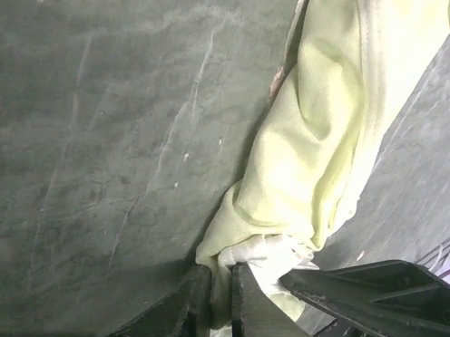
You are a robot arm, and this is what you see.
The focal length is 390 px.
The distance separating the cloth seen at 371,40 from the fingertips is 9.1 centimeters.
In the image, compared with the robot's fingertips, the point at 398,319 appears lower.
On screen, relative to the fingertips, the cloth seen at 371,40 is higher.
